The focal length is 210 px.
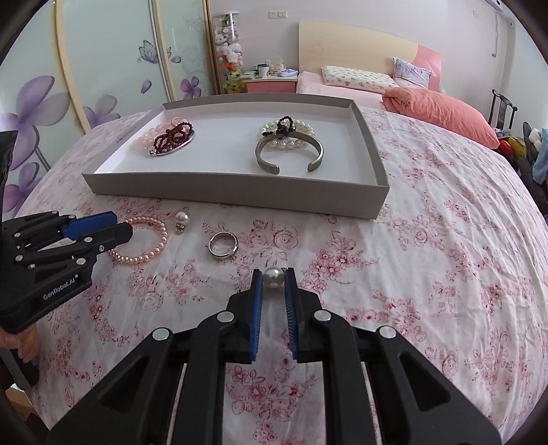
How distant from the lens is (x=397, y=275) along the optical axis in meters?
0.126

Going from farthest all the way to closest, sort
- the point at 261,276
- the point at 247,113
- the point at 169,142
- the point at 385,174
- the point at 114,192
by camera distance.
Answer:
1. the point at 247,113
2. the point at 169,142
3. the point at 114,192
4. the point at 385,174
5. the point at 261,276

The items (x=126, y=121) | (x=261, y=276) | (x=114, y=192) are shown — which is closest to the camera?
(x=261, y=276)

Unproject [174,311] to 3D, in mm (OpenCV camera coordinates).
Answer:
(-64, 57, 117)

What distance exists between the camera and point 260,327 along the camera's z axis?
0.368 ft

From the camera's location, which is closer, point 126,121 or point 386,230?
point 386,230

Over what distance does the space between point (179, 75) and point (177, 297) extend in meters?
1.783

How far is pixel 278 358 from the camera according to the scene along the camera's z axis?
0.326ft

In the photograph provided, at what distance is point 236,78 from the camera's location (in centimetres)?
165.3

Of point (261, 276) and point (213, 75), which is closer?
point (261, 276)

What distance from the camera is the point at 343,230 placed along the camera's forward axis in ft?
0.503

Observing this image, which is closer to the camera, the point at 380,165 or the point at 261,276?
the point at 261,276

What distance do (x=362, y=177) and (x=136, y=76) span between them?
56.50 inches

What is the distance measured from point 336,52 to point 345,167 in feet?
6.669

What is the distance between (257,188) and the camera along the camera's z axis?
0.151 metres

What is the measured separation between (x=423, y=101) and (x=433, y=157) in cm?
93.2

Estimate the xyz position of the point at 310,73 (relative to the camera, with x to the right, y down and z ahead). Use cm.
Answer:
(33.7, -139.0, 160.6)

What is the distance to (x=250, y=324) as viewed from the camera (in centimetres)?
7.1

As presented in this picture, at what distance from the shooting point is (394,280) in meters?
0.124

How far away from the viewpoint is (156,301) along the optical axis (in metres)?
0.121

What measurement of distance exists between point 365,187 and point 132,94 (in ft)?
4.600

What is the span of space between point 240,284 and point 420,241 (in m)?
0.142

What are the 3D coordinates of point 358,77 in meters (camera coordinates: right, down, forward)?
(0.683, -1.177, 1.324)
